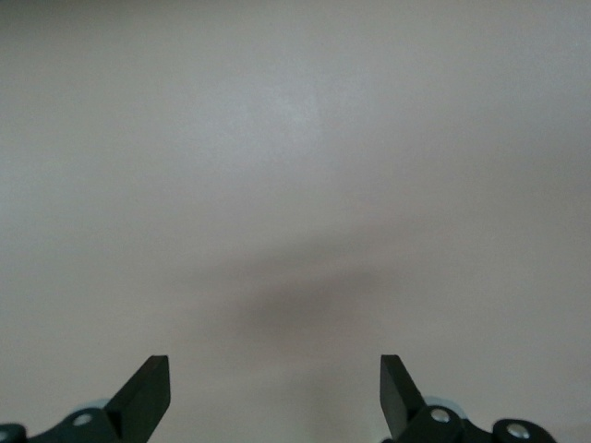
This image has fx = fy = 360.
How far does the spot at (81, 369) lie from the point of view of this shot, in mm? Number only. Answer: 621
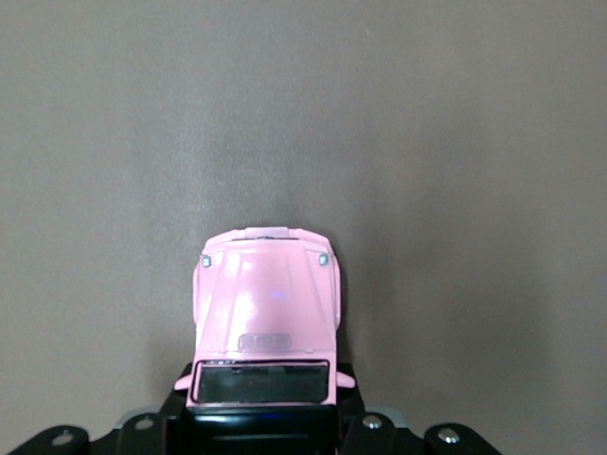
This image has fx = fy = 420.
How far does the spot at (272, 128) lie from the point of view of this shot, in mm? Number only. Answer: 169
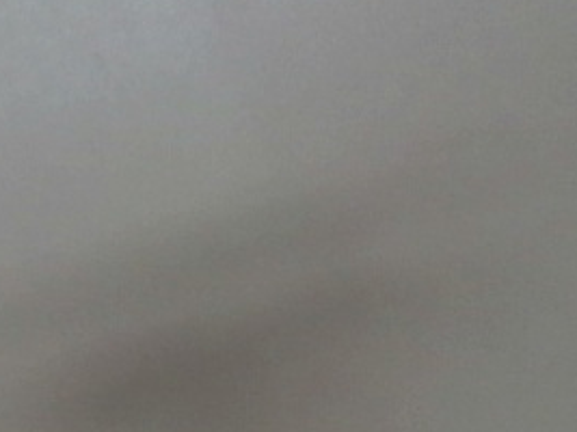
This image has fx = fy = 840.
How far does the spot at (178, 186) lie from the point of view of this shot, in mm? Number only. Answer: 565
